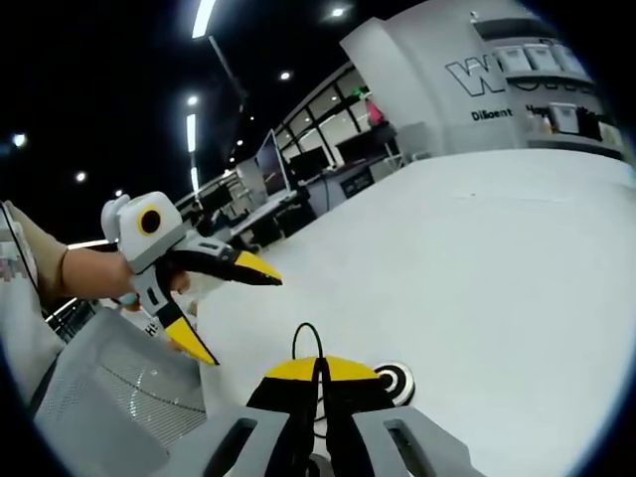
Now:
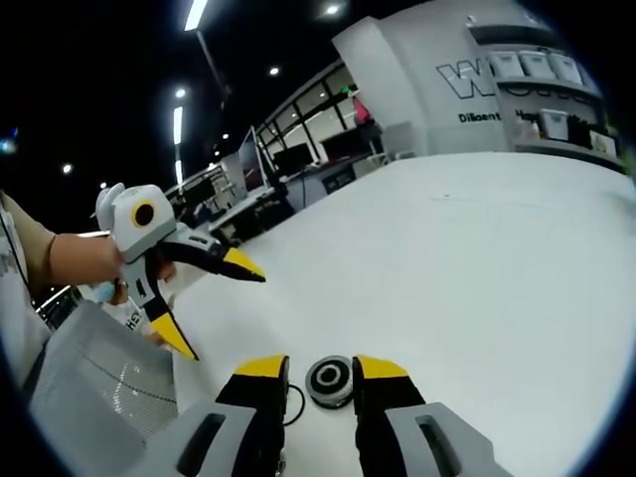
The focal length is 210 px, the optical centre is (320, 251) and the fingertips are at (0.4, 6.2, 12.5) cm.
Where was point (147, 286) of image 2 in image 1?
[159, 294]
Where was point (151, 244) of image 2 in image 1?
[161, 253]
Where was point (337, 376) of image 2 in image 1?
[394, 380]
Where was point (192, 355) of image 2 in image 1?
[212, 360]
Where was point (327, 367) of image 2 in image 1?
[382, 373]
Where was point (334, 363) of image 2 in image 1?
[388, 368]
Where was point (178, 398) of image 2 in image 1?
[206, 404]
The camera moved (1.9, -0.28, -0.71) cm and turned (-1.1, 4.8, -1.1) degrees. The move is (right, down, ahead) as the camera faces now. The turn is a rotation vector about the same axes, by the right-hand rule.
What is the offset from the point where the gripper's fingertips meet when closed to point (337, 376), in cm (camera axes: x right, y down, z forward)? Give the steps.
Match in image 1: (394, 380)
Lens distortion: too large to triangulate
Depth: about 13.5 cm
Right of the camera: about 1.2 cm
Down from the camera: about 9.2 cm
Offset = (right, down, depth) - fingertips = (1.2, 9.2, 13.5) - (0.4, 6.2, 12.5) = (0.8, 3.0, 1.0) cm
Between the fingers? no
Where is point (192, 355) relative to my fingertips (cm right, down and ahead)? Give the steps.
Match in image 1: (212, 360)
Lens distortion: too large to triangulate
Depth: about 13.1 cm
Right of the camera: about -10.4 cm
Down from the camera: about 8.4 cm
Offset = (right, down, depth) - fingertips = (-10.4, 8.4, 13.1) - (0.4, 6.2, 12.5) = (-10.8, 2.2, 0.6) cm
Between the fingers? no
